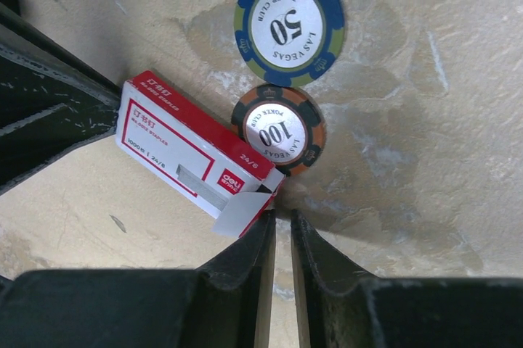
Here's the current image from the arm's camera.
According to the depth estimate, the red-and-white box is 129 millimeters from the camera.
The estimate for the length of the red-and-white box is 74 millimeters.
